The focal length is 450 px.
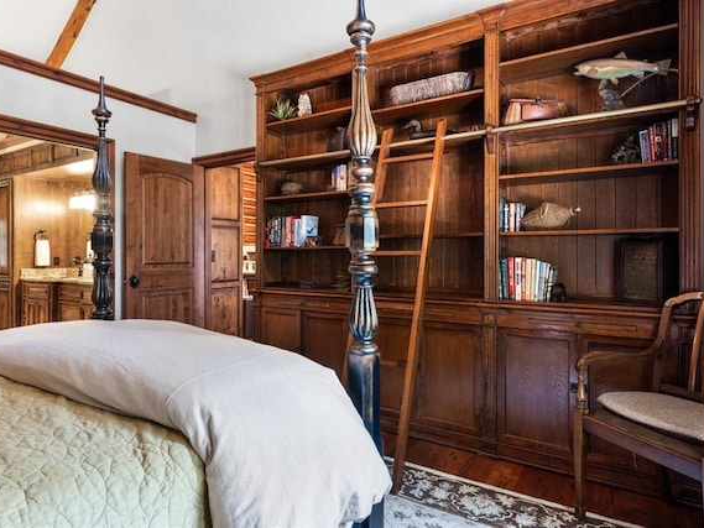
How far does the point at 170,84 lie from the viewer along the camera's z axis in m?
4.15

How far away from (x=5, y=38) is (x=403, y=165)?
4248 mm

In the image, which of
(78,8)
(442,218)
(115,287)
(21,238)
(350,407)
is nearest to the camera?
(350,407)

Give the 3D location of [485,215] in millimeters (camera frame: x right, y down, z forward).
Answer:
(759, -275, 2566)

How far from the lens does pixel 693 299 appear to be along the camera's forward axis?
6.58 ft

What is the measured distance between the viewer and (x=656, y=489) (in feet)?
7.03

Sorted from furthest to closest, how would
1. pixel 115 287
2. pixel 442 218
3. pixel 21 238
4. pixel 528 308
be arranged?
pixel 21 238 > pixel 115 287 > pixel 442 218 > pixel 528 308

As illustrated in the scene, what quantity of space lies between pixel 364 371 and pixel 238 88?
3222 millimetres

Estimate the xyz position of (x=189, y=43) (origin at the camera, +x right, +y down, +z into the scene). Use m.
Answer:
(-1.43, -1.95, 3.91)

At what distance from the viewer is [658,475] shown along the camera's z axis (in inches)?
83.9

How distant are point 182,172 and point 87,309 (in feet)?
5.48

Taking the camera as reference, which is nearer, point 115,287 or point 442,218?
point 442,218

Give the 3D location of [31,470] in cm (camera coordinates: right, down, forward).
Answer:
(-56, 36, 76)

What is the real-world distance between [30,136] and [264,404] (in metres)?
3.28

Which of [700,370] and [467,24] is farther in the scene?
[467,24]

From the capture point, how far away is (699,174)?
82.1 inches

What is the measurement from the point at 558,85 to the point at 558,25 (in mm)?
329

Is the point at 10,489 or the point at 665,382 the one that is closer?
the point at 10,489

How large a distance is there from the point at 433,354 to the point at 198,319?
250cm

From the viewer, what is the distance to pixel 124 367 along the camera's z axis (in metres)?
1.07

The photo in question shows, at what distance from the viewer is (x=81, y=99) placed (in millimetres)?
3454

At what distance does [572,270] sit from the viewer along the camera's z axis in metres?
2.63

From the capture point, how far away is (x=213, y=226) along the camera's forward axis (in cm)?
442
